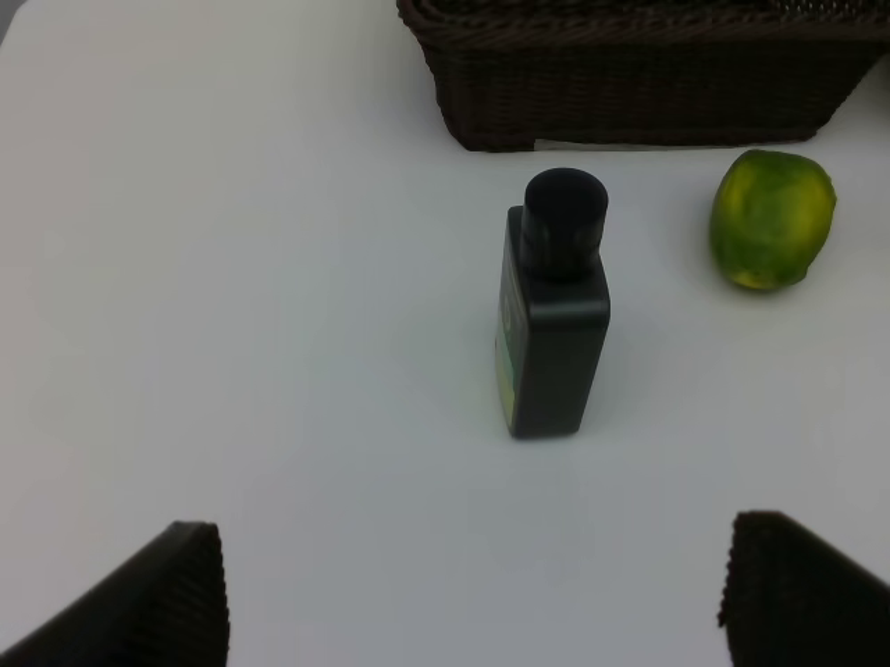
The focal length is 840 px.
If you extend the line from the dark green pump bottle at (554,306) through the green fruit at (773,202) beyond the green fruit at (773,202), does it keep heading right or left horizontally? Right.
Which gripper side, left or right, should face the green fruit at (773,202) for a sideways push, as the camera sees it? Right.
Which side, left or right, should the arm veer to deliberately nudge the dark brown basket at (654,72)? Right.
